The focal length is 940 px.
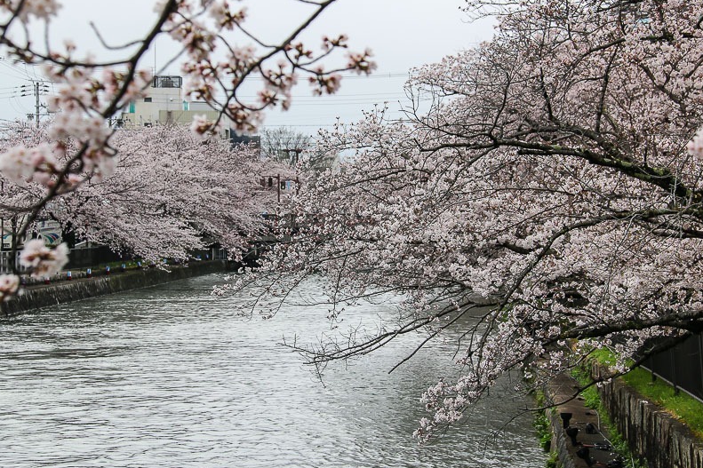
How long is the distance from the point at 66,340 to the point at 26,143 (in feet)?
52.5

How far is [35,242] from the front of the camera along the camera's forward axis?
2867 mm

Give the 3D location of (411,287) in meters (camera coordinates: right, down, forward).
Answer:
(0.73, 0.65, 11.46)

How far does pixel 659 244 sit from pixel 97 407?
934 cm

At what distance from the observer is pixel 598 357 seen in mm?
13796

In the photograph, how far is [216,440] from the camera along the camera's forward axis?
40.9 feet

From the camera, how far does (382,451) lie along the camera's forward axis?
12.0 metres

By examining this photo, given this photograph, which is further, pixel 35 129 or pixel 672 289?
pixel 35 129

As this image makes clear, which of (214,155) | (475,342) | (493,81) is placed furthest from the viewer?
(214,155)

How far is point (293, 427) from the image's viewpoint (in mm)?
13279

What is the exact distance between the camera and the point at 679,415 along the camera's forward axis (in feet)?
29.4

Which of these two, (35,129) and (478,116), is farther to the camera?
(35,129)

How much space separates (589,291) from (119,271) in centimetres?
3198

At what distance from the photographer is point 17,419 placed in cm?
1342

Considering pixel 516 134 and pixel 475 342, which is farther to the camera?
pixel 475 342

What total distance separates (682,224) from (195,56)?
470 centimetres

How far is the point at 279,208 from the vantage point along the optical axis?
15478mm

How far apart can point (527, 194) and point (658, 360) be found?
8.70ft

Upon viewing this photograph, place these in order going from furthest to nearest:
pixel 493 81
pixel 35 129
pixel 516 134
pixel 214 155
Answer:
pixel 214 155, pixel 35 129, pixel 493 81, pixel 516 134

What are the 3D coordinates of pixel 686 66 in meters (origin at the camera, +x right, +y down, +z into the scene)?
(3.50, -1.76, 9.75)

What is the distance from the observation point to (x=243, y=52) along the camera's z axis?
3.74m

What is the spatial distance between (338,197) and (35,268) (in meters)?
9.88

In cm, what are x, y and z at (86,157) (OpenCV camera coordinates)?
(-79, -23, 279)
